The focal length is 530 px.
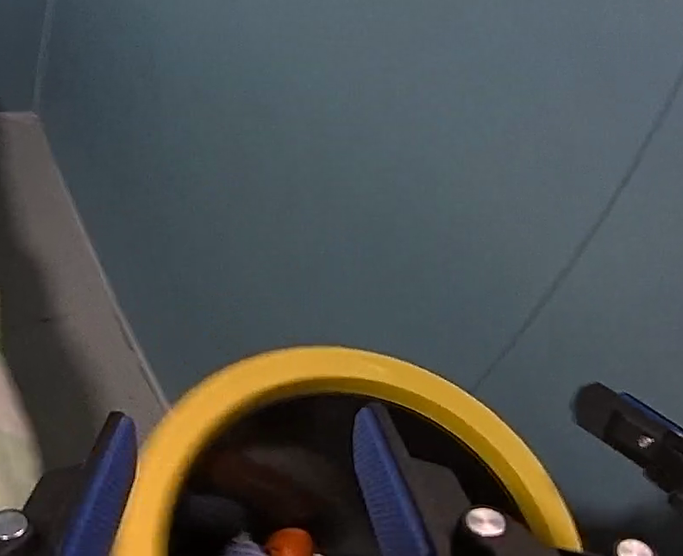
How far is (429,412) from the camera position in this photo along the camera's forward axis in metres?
0.33

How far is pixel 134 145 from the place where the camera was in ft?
2.78

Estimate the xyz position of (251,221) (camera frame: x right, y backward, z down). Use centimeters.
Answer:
(-10.5, -61.6, -6.7)

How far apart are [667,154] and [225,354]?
0.58 metres

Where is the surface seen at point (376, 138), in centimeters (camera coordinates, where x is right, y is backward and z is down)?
(3.3, -45.5, -12.1)

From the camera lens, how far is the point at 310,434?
331 mm

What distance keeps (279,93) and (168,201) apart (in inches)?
12.48

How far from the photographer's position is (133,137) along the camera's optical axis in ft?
2.79

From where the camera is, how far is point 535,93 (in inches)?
13.34

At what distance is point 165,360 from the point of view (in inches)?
33.79

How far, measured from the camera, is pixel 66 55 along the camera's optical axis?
1.13 m

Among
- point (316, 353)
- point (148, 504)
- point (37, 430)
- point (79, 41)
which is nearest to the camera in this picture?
point (148, 504)

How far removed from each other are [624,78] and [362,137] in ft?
0.80

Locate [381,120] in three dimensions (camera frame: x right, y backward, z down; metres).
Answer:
(0.038, -0.447, -0.136)

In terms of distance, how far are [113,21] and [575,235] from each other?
92.2 centimetres

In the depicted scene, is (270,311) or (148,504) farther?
(270,311)

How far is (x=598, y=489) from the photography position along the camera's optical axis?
33.4cm

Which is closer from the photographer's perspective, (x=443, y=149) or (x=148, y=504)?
(x=148, y=504)

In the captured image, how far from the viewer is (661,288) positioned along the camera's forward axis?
29.3cm

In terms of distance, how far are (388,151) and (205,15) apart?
0.37 meters

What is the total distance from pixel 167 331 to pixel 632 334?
71.2 cm

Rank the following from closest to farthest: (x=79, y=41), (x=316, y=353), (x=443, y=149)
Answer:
(x=316, y=353) < (x=443, y=149) < (x=79, y=41)

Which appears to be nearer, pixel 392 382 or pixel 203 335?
pixel 392 382
